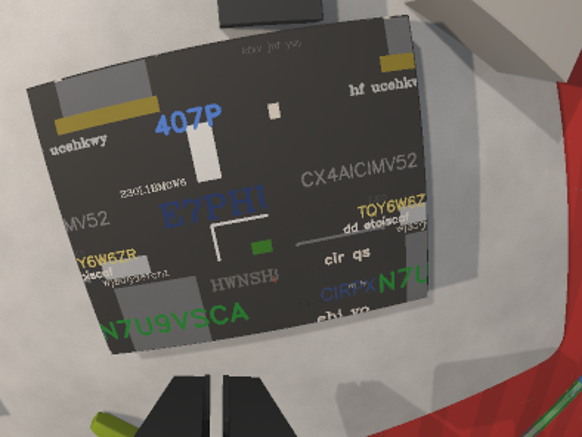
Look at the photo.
sideways and vertical correction to aim the gripper at the box at (242, 182)? A rough figure will do.
Answer:
right by 1 cm and up by 2 cm
sideways and vertical correction to aim the gripper at the plug at (113, 428)? A rough figure will do.
Answer:
left by 7 cm and down by 14 cm
sideways and vertical correction to aim the gripper at the pencil at (542, 421)? A rough figure will do.
Answer:
right by 26 cm and down by 18 cm
What is the fingertip distance to the spot at (132, 321)? A rough figure will do.
Answer:
about 11 cm
